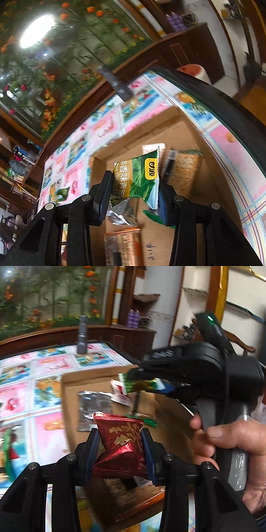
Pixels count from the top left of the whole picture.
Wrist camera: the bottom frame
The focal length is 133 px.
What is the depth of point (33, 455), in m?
0.157
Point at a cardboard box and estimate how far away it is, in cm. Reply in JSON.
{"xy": [172, 411], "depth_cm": 26.3}
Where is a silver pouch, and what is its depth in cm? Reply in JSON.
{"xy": [94, 409], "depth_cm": 21.8}
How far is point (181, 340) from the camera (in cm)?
117.4
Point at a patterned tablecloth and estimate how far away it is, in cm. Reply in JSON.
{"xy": [12, 402], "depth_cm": 23.1}
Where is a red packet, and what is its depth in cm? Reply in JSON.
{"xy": [120, 445], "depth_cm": 10.0}
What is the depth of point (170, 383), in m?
0.200
